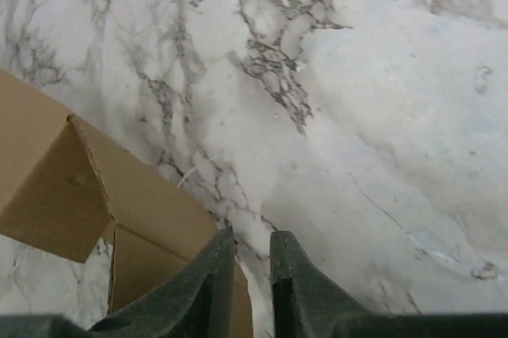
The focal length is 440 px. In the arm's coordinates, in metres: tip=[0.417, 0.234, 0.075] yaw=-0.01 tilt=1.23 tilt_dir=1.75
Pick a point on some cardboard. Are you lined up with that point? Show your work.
Cardboard: pixel (10, 164)
Going straight down, the gripper lands at: (317, 258)
Gap right in the image ≈ -0.080 m
Gap up in the image ≈ 0.029 m
Image right, in the arm's axes = (cos(yaw), sin(yaw)) = (cos(-0.01), sin(-0.01)) = (1.000, -0.010)
Image up, in the arm's axes = (-sin(yaw), cos(yaw)) = (0.010, 1.000)
Move = gap right × image right + gap up × image up = -0.080 × (1.000, -0.010) + 0.029 × (0.010, 1.000) = (-0.080, 0.030) m
New position = tip + move = (0.417, 0.234) + (-0.080, 0.030) = (0.337, 0.264) m
Length of the move = √((-0.080)² + 0.030²) = 0.085 m
Lined up (within 0.02 m)? 0.085 ≥ 0.02, so no
